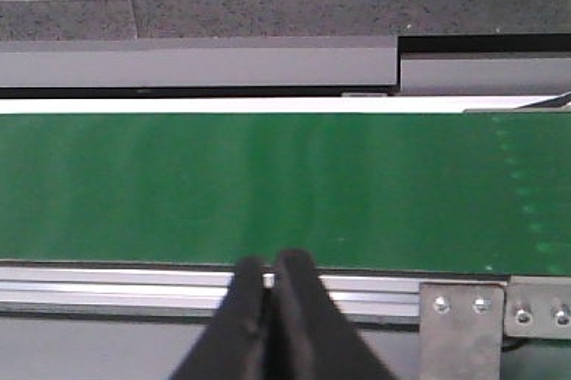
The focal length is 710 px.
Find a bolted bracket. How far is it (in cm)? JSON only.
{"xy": [461, 341], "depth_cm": 30.3}
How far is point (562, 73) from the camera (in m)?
0.603
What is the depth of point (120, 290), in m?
0.330
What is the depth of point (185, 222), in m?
0.348
